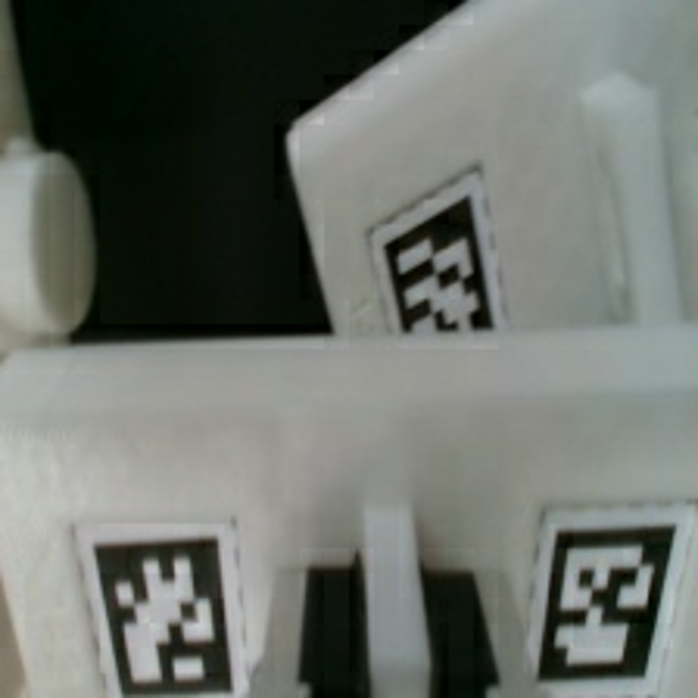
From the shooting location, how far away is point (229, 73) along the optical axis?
117 millimetres

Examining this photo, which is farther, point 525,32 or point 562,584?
point 525,32

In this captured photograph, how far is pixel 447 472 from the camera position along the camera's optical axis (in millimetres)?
73

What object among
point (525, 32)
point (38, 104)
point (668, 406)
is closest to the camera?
point (668, 406)

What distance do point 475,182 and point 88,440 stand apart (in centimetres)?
7.7

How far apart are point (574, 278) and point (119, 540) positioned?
0.09 meters

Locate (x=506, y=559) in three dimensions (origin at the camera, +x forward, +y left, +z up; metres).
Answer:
(0.076, -0.024, -0.019)

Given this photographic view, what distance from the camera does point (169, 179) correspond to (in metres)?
0.12

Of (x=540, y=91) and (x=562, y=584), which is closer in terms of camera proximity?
(x=562, y=584)

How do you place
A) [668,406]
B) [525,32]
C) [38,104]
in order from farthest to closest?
1. [38,104]
2. [525,32]
3. [668,406]

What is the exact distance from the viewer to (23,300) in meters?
0.09

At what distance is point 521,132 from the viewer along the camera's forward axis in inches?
4.00

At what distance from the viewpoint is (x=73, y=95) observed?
0.12 m

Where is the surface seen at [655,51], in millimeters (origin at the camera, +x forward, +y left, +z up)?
(96, -59, 32)

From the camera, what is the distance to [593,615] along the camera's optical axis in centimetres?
7.9

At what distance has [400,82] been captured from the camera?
0.338ft

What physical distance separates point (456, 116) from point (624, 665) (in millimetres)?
65

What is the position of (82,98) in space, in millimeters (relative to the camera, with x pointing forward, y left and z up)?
(121, 67, 34)

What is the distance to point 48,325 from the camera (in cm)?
9.7

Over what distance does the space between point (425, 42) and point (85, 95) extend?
83mm

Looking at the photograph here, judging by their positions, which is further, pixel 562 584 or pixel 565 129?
pixel 565 129

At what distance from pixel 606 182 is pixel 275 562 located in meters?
0.07
